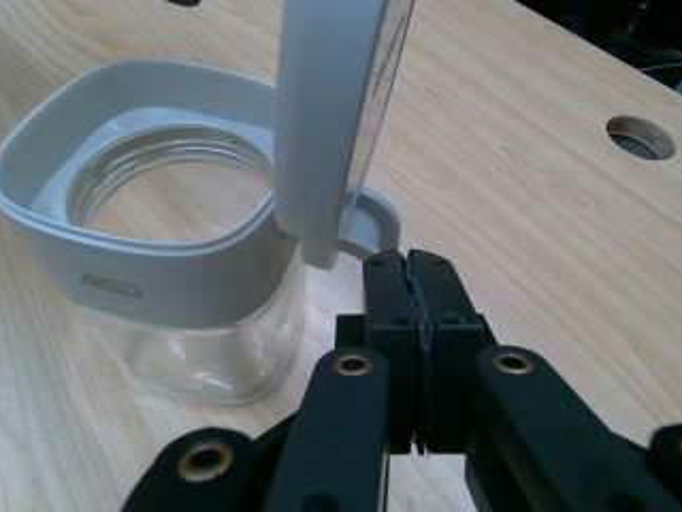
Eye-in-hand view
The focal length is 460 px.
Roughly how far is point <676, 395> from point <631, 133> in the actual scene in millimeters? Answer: 215 mm
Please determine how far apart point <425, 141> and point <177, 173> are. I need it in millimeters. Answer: 155 mm
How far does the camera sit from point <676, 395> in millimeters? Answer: 206 mm
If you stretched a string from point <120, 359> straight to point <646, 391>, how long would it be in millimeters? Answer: 233 mm
